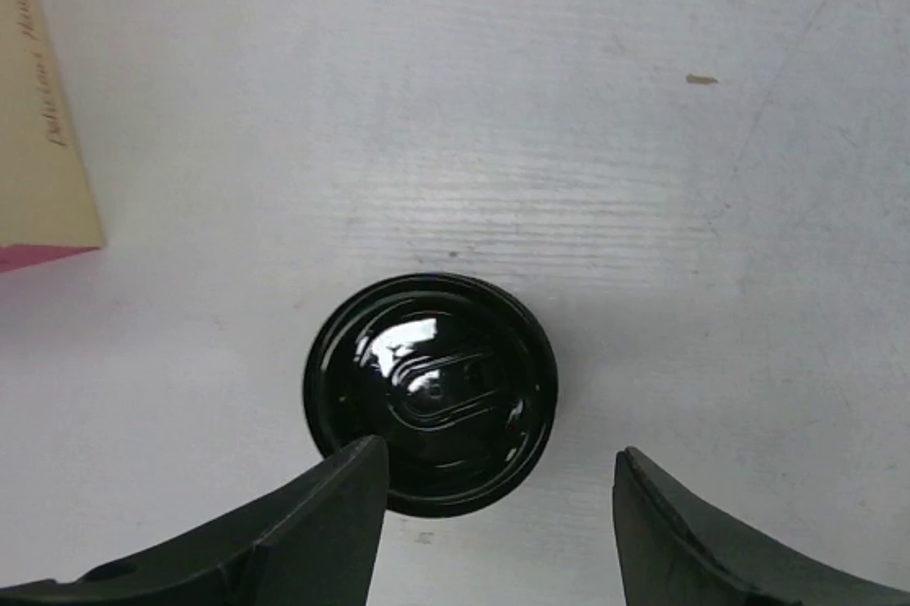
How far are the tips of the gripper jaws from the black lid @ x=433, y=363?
89 mm

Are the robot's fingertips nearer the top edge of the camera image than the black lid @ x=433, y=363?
no

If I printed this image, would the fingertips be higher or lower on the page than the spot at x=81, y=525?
higher

